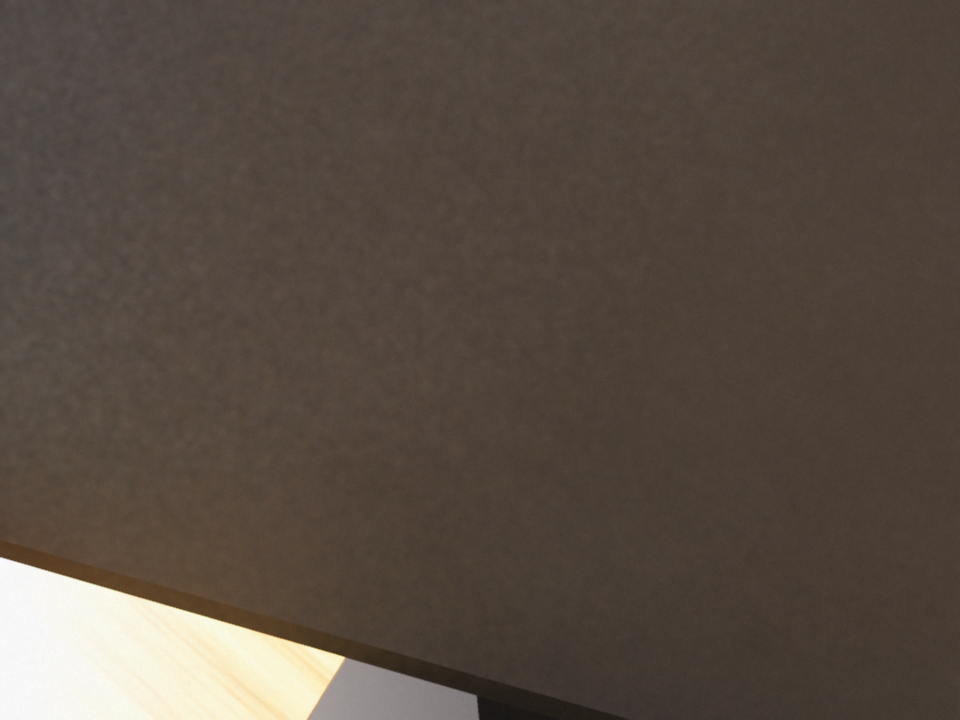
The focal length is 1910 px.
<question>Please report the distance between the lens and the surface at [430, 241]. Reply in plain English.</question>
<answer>About 52.2 cm from the camera.</answer>
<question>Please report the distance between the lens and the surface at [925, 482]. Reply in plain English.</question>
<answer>About 50.4 cm from the camera.</answer>
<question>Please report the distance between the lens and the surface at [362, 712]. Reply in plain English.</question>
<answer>About 73.5 cm from the camera.</answer>
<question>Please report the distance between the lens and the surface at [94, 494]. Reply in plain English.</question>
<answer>About 65.8 cm from the camera.</answer>
